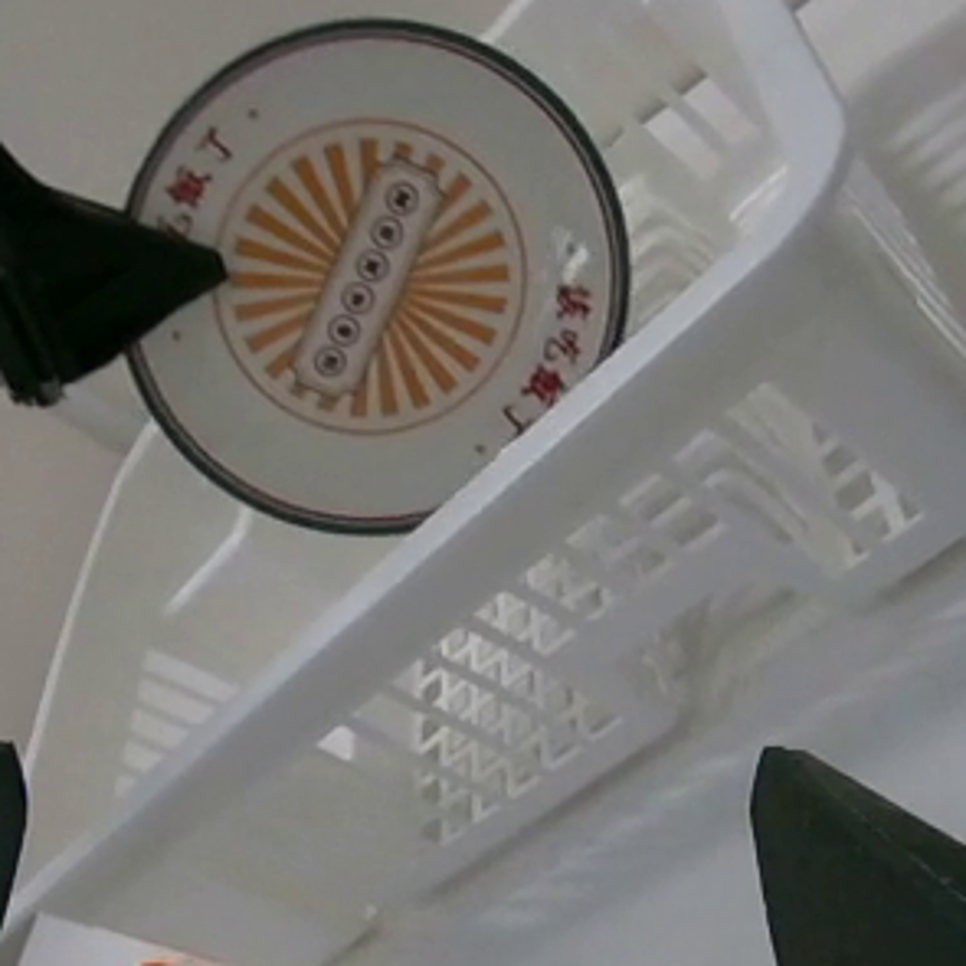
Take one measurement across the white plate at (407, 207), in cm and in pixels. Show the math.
True span ~ 19.5 cm
Opposite edges: (167, 434), (548, 94)
Span in the image = sqrt((548 - 167)**2 + (434 - 94)**2) = 511 px
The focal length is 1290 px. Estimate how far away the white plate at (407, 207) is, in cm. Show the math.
Depth = focal length * true span / span in the image = 1290 * 19.5 / 511 = 49.2 cm
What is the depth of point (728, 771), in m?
0.43
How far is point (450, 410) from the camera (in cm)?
53.4
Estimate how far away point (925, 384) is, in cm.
33.7
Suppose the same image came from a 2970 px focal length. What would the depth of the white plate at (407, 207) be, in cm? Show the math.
Depth = focal length * true span / span in the image = 2970 * 19.5 / 511 = 113.3 cm
